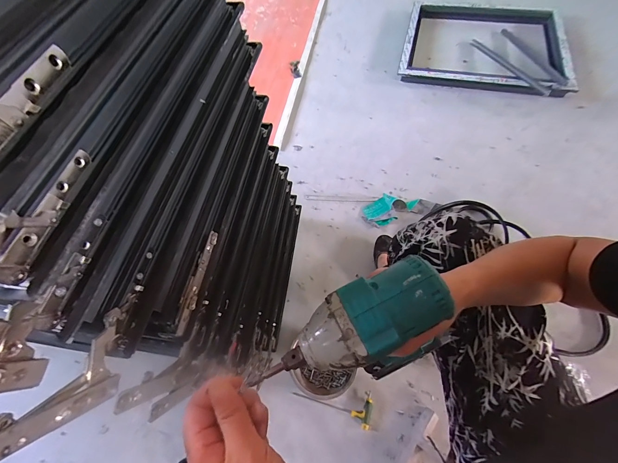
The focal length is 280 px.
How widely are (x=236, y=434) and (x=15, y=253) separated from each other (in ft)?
0.650

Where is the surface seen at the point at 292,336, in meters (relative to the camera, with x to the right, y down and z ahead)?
(-0.048, 0.313, 0.845)

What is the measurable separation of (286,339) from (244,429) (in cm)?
64.7

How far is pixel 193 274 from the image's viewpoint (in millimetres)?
379

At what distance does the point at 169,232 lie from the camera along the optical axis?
0.357m

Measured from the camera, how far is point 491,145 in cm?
115.7

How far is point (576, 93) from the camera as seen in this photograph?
1.162m

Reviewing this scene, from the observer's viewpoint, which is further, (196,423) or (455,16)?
(455,16)

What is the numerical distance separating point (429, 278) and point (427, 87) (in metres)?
1.351

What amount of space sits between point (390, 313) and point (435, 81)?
142.2 centimetres

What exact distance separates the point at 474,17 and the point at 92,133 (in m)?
1.864

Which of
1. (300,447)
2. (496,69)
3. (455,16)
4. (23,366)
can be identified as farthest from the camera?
(455,16)

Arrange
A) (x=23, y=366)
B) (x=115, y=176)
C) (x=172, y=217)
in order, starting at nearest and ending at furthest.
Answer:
(x=23, y=366), (x=115, y=176), (x=172, y=217)

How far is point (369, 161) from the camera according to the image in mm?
1174

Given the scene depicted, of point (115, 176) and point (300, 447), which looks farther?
point (300, 447)

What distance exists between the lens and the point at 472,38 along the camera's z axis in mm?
1406

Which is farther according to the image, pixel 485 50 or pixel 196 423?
pixel 485 50

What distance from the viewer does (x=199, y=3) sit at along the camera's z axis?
1.228ft

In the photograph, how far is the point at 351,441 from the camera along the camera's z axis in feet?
2.368

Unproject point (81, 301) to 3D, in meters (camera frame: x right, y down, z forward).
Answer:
(-0.202, 0.062, 0.253)

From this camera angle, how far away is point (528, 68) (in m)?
1.208

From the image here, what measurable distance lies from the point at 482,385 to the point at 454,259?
17.6 cm

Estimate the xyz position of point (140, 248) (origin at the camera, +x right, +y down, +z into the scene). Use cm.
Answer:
(-19.2, 2.0, 32.4)
